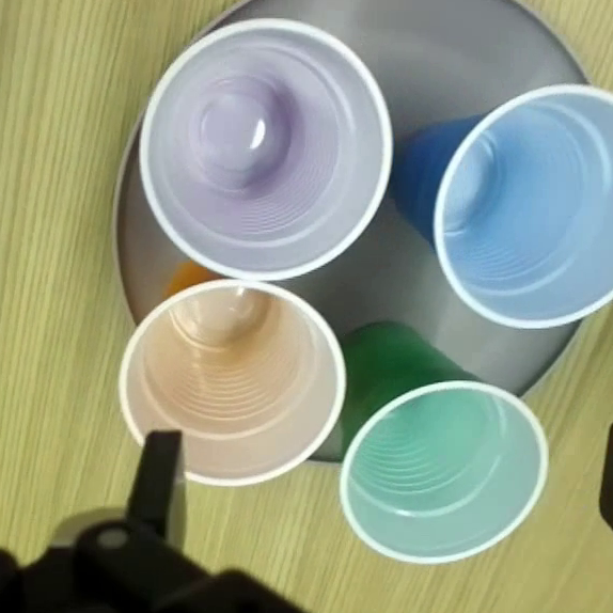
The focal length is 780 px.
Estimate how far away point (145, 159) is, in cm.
28.0
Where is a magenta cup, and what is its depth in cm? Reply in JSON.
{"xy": [265, 150], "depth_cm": 39.7}
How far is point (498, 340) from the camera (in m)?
0.448
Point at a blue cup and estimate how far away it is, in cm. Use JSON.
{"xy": [552, 207], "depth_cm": 36.7}
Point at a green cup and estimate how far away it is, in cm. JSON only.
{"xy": [443, 474], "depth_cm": 39.4}
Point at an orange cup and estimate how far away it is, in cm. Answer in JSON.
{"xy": [231, 384], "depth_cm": 39.6}
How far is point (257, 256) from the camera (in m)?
0.319
